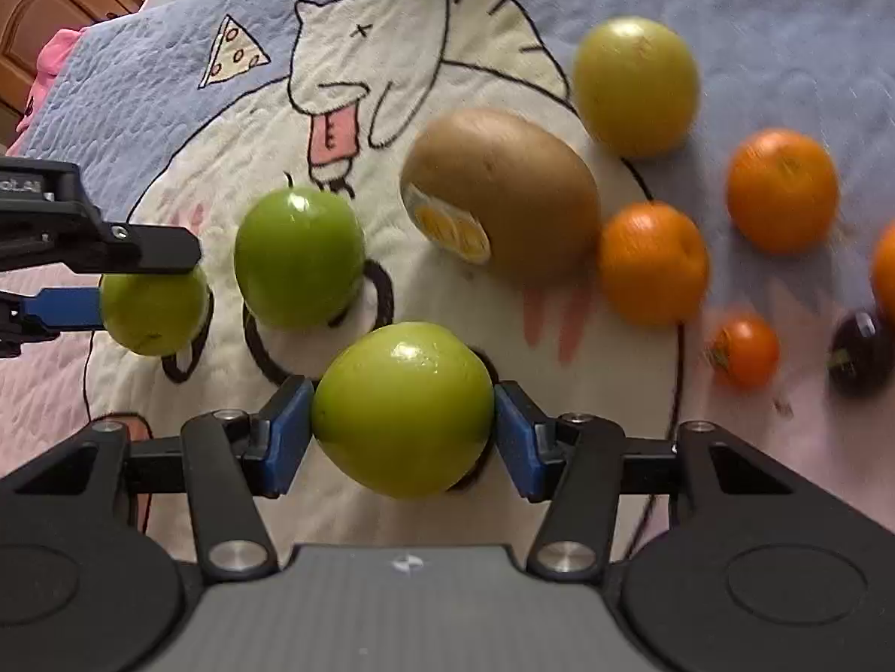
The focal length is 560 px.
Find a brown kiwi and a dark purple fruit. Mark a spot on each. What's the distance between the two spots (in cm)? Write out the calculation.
Brown kiwi: at (508, 193), depth ≈ 15.8 cm
Dark purple fruit: at (863, 351), depth ≈ 11.9 cm
Offset across the image ≈ 11.1 cm
Depth offset = 15.8 − 11.9 = 3.9 cm
Straight-line distance = √(offset across the image² + depth offset²) = √(11.1² + 3.9²) = 11.8 cm
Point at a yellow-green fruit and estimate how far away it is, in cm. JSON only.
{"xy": [636, 85], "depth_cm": 16.3}
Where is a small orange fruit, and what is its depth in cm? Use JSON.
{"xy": [741, 351], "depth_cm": 13.7}
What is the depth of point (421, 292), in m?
0.20
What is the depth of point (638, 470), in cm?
8.3
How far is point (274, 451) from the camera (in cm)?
9.6
